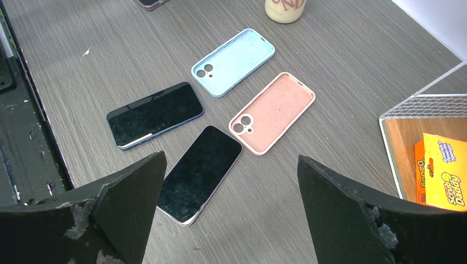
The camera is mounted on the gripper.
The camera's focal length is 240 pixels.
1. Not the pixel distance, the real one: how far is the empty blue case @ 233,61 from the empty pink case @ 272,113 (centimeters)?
12.1 cm.
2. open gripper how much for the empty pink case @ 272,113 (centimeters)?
7.8 cm.
